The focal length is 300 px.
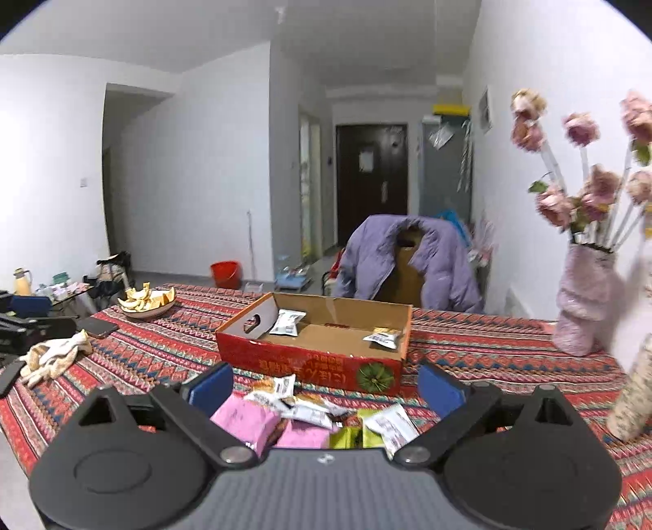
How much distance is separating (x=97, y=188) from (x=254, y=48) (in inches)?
83.81

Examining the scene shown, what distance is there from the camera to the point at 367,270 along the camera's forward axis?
1.39 metres

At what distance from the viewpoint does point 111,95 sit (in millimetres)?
2674

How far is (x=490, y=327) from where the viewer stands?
0.65m

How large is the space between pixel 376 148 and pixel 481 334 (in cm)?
449.7

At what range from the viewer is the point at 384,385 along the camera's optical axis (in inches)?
17.41

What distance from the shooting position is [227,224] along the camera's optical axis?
3.10m

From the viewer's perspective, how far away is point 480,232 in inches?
88.81

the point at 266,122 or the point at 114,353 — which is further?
the point at 266,122

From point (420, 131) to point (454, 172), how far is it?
54.1 centimetres

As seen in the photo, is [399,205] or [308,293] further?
[399,205]

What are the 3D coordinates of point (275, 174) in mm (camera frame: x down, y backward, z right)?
(-1244, -2933, -549)

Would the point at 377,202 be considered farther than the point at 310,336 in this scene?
Yes

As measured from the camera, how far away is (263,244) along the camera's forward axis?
307.1 centimetres

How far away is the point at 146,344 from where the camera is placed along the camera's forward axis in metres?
0.59

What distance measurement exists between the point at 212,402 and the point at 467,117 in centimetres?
335.7

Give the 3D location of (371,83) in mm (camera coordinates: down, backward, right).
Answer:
(-3058, -3585, 628)

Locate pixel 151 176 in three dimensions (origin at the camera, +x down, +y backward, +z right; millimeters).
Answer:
(-1515, -3188, -2263)

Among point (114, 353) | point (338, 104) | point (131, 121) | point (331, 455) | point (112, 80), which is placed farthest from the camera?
point (338, 104)

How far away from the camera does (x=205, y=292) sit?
0.91m

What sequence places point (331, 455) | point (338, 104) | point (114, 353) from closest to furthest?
point (331, 455)
point (114, 353)
point (338, 104)

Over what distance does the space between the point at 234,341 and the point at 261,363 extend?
0.06m

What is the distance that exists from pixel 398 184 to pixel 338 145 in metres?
1.17
